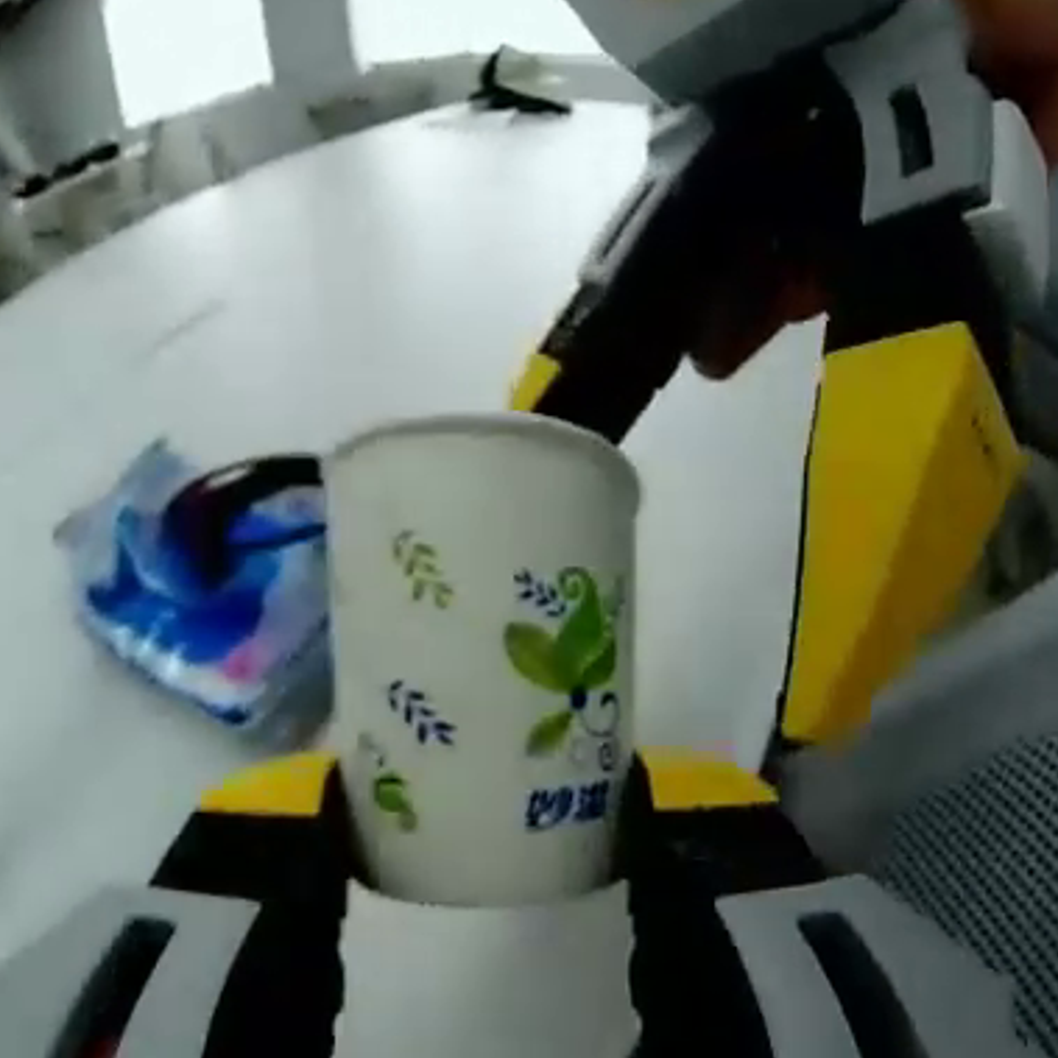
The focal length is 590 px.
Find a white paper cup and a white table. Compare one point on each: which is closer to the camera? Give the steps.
White paper cup: at (484, 654), depth ≈ 8.6 cm
White table: at (358, 249), depth ≈ 62.1 cm
Compare the depths: 8.6 < 62.1
Closer: white paper cup
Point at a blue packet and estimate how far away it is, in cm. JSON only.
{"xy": [205, 598], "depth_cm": 24.7}
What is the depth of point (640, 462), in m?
0.333
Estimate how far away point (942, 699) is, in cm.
13.8
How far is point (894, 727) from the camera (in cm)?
15.5
